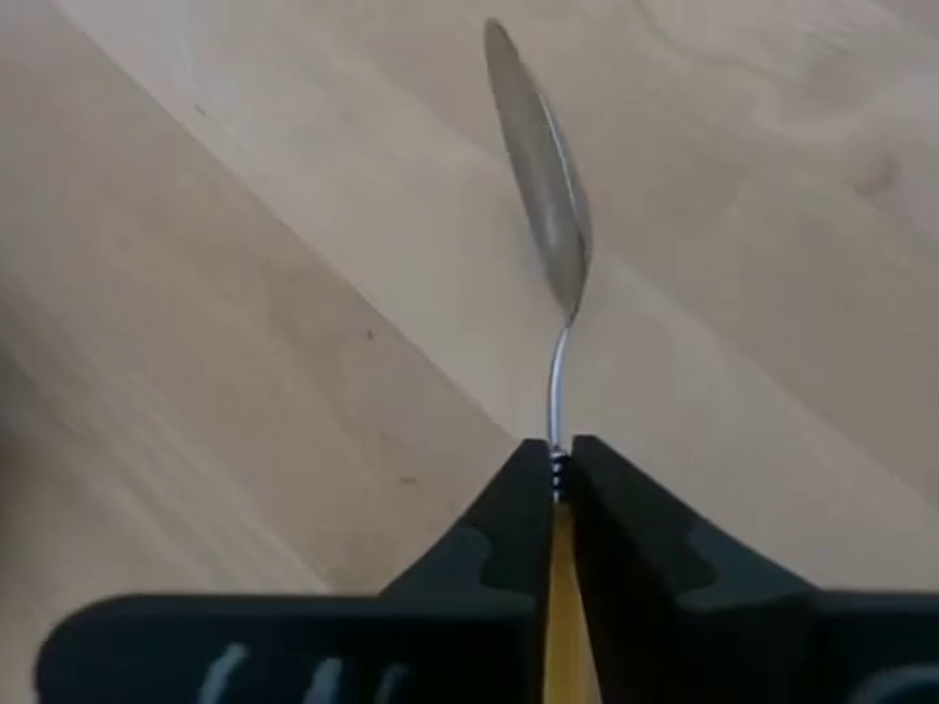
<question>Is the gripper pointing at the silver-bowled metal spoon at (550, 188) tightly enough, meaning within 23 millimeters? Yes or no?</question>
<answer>no</answer>
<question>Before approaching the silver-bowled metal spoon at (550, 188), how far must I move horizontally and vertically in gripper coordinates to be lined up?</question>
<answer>right 2 millimeters / up 41 millimeters</answer>
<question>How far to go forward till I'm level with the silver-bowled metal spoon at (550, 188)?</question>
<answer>about 47 millimeters</answer>
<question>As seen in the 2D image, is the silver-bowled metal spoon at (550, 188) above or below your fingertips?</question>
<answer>above</answer>
